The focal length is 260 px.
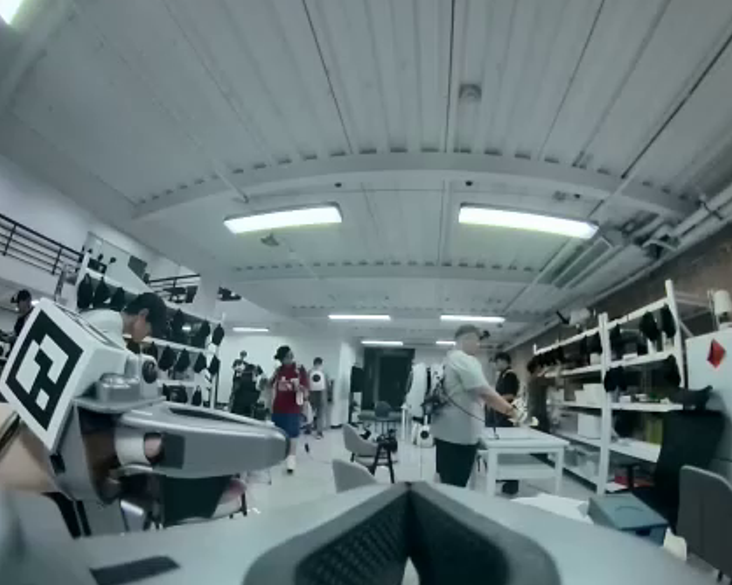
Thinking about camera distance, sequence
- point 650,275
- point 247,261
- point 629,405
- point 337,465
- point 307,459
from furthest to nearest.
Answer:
point 247,261
point 307,459
point 650,275
point 629,405
point 337,465

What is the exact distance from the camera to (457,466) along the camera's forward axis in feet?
4.91

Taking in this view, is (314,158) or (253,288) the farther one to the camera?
(253,288)

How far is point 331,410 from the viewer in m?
4.44

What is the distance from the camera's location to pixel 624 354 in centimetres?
172.8

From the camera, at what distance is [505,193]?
2228mm

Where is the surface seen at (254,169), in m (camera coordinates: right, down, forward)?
(-1.001, -1.114, 2.313)

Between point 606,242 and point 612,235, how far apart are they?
119 millimetres

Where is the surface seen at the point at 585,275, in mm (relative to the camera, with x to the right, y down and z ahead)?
(2713, -341, 2636)

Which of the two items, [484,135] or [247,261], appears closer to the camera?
[484,135]

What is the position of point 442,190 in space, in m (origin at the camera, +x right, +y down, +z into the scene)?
(0.671, -0.970, 2.360)

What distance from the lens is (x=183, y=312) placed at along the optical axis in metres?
2.81

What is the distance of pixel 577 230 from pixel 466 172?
108.7 centimetres

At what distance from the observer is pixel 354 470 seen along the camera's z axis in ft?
3.14

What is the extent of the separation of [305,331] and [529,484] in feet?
14.68

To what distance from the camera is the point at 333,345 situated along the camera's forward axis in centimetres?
487.8

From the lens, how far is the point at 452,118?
1.68 m

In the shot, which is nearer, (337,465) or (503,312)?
(337,465)

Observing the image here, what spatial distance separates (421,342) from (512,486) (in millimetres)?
2799

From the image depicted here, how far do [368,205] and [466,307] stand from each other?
278.8 cm

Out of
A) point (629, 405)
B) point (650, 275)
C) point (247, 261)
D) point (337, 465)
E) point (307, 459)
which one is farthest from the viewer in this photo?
point (247, 261)

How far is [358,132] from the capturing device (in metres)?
1.95

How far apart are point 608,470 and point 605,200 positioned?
2759 mm
